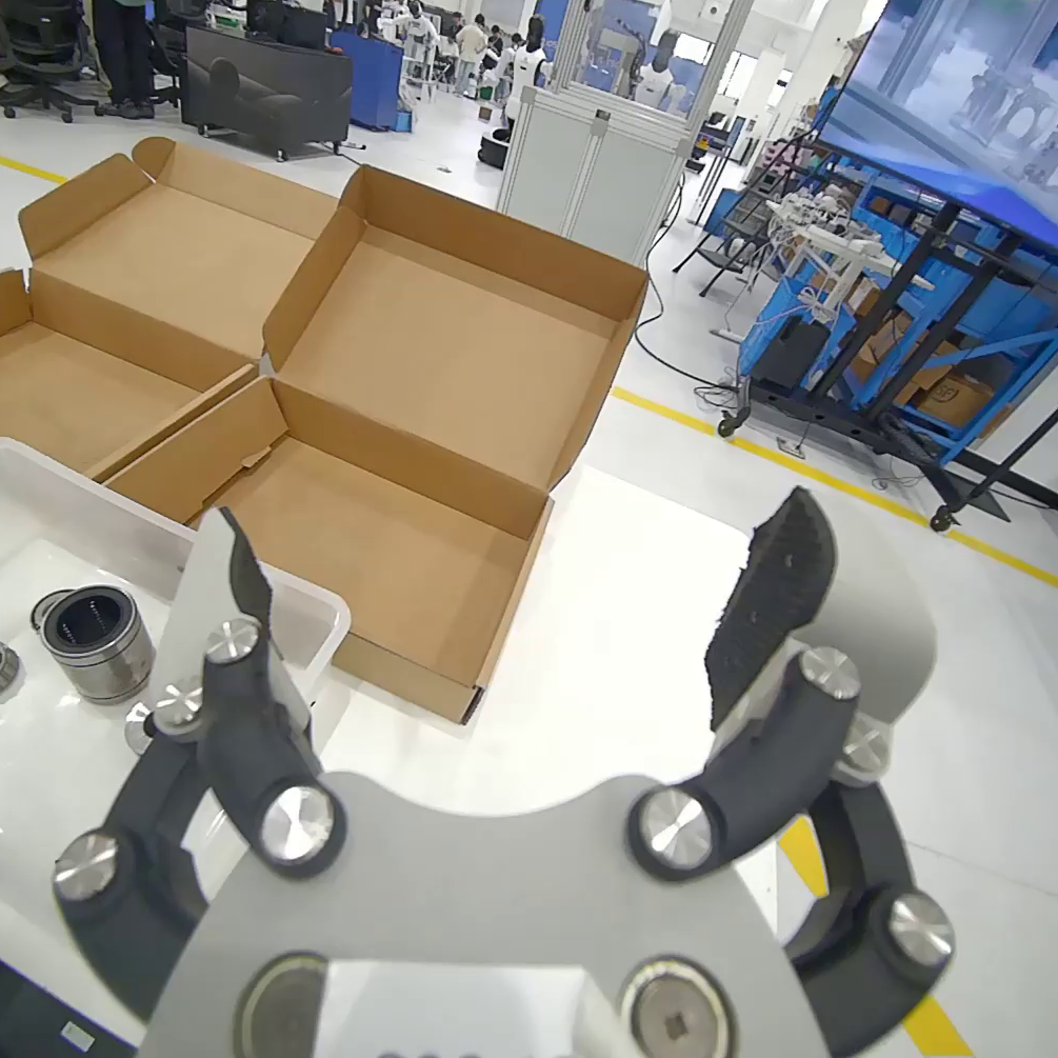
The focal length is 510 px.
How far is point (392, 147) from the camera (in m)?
4.147
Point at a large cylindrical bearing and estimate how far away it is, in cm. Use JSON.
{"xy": [93, 631], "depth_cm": 32.3}
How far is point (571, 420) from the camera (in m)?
0.508
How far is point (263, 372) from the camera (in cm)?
51.8
